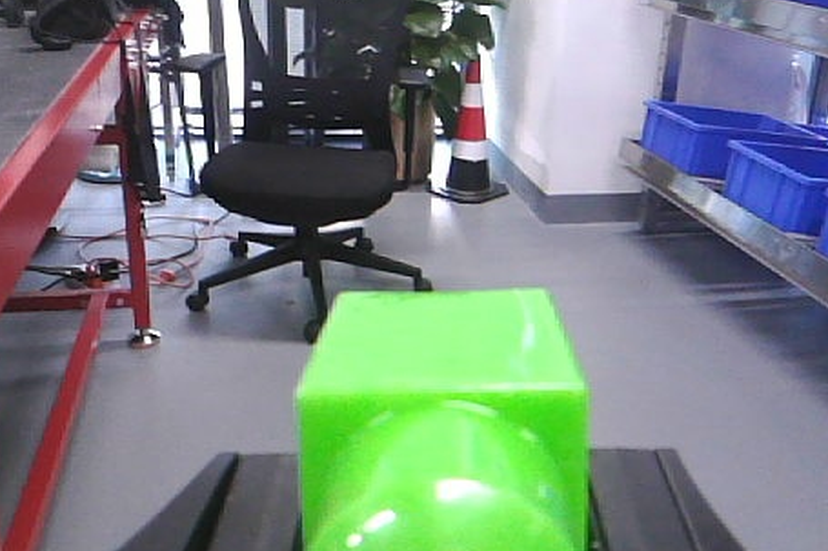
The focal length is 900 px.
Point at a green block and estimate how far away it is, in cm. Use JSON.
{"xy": [443, 404], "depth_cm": 8.9}
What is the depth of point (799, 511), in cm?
186.4
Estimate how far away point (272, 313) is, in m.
2.648
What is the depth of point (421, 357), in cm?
9.5
